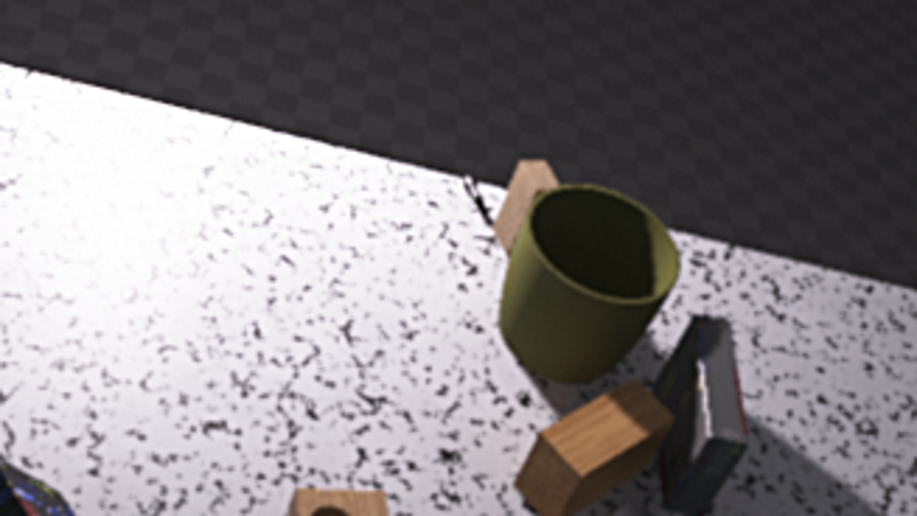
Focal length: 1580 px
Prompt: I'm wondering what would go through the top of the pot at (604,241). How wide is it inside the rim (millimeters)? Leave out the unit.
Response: 114

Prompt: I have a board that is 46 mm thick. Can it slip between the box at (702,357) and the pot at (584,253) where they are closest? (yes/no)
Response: No

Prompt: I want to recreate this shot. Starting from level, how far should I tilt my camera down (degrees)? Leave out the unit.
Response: 42

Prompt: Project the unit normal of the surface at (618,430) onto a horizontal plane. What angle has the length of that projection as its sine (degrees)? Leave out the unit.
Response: 1

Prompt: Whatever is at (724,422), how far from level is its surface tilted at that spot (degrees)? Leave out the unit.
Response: 1

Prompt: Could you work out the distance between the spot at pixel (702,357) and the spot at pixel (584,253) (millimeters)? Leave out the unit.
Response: 151

